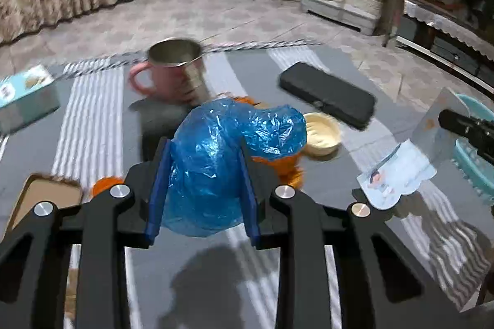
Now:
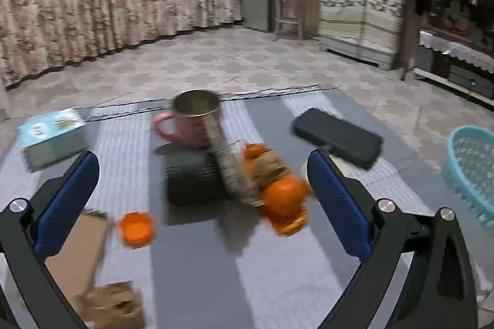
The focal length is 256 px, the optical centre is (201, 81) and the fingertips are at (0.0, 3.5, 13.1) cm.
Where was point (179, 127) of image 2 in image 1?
[157, 79]
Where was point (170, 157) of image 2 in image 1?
[147, 112]
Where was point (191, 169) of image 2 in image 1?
[170, 124]
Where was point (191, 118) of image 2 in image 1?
[170, 68]
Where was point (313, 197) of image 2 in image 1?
[307, 157]
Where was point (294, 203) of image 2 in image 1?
[288, 163]
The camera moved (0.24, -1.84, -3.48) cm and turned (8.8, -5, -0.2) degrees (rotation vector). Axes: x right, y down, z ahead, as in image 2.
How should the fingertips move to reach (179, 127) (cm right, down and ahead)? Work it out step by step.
In image 1: (157, 79)
Lens distortion: small
Without the rotation = (157, 79) rotated by (-8.8, 5, 0.2) degrees = (179, 118)
Disparity in y = 118 - 127 = -9 px, too small to triangulate
Depth ≈ 36.7 cm
Right of the camera = (x - centre x) · depth / focal length = (179 - 201) · 36.7 / 256 = -3.2 cm
Down from the camera = (y - centre y) · depth / focal length = (127 - 81) · 36.7 / 256 = 6.6 cm
From the fingertips = (right, down, depth) - fingertips = (-3.2, 6.6, 36.7) - (0.0, 3.5, 13.1) = (-3.2, 3.1, 23.6) cm
Between the fingers? no
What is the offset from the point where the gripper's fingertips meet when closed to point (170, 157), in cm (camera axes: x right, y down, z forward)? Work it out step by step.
In image 1: (147, 112)
Lens distortion: small
Without the rotation = (147, 112) rotated by (-8.8, 5, 0.2) degrees = (169, 152)
Disparity in y = 152 - 157 = -5 px, too small to triangulate
Depth ≈ 27.1 cm
Right of the camera ≈ -3.3 cm
Down from the camera ≈ 8.3 cm
From the fingertips = (right, down, depth) - fingertips = (-3.3, 8.3, 27.1) - (0.0, 3.5, 13.1) = (-3.3, 4.8, 14.0) cm
Between the fingers? no
